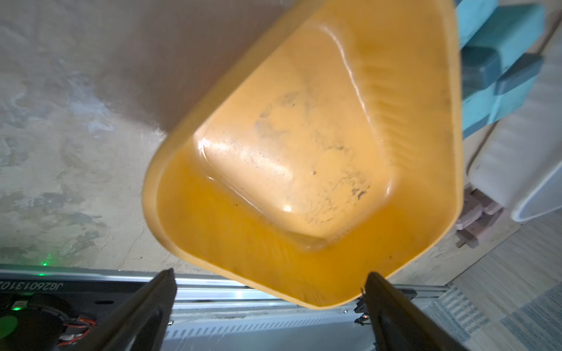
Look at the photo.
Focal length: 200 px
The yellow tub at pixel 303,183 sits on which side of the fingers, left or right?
Right.

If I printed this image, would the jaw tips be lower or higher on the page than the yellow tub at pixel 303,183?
Lower.

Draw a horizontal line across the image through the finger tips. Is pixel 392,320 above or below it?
Below.

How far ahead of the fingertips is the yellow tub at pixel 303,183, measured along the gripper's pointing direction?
Approximately 9.9 cm.

